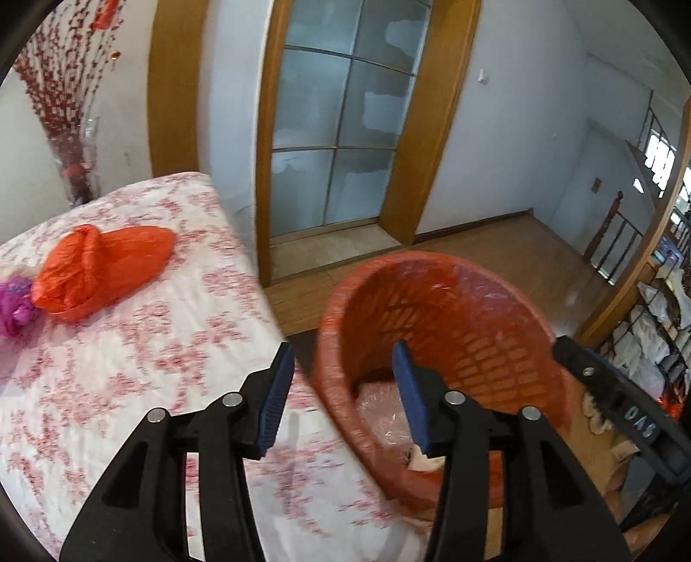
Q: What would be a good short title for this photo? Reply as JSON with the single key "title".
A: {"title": "Gripper beside a table and a reddish basket"}
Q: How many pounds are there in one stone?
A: There are 14 pounds in one stone.
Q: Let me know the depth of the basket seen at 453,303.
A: 0.341 metres
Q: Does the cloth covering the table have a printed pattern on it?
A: Yes, the cloth has a printed pattern.
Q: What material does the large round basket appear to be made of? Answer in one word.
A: Plastic
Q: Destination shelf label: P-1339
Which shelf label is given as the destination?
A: The destination shelf label is P-1339.
